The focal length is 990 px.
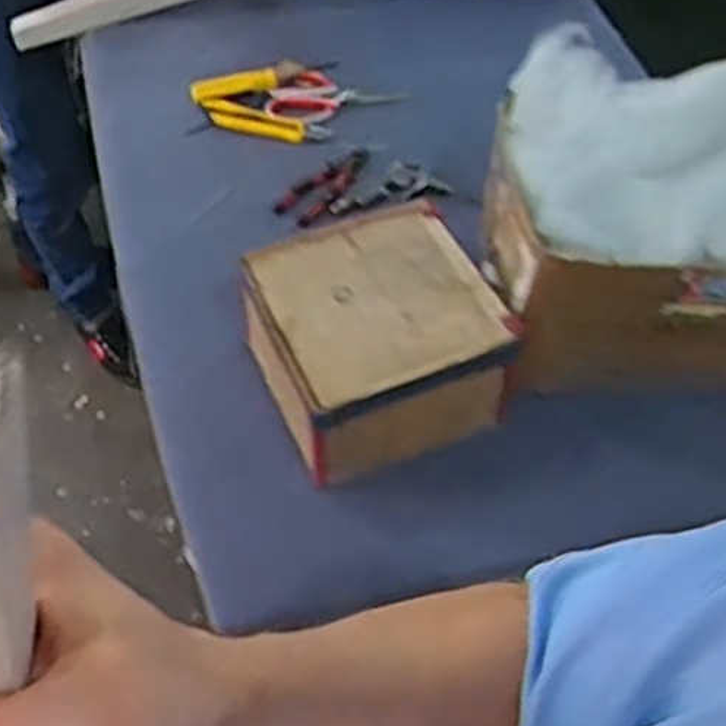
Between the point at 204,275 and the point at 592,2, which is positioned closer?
the point at 204,275

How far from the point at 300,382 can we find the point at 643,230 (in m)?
0.370

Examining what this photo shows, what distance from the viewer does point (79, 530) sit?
5.690 feet

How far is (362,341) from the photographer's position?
0.893m

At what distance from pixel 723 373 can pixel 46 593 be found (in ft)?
2.611

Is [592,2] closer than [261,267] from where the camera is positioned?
No

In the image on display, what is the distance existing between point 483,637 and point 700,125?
2.026ft

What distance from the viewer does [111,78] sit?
134.8cm

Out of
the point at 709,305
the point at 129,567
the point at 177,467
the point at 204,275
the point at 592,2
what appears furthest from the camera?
the point at 129,567

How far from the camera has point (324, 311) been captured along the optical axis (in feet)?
3.005

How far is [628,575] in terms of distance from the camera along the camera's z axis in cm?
40.0

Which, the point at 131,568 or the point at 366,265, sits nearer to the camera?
the point at 366,265

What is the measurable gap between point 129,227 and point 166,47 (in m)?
0.368

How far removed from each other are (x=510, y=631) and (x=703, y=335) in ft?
1.854

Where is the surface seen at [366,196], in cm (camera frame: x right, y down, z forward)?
(0.4, -19.7, 117.8)

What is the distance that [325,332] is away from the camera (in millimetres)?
905

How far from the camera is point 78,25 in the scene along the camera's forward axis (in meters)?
1.374

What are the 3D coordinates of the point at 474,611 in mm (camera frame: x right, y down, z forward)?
(51, 112, 443)

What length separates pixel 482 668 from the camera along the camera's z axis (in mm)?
417

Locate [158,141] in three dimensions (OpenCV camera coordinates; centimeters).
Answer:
(-25.9, -28.0, 125.7)

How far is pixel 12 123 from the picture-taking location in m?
1.633

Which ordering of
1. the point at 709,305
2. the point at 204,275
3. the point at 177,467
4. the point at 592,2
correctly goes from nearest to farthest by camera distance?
the point at 709,305 → the point at 177,467 → the point at 204,275 → the point at 592,2

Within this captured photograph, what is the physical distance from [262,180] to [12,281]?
973 millimetres
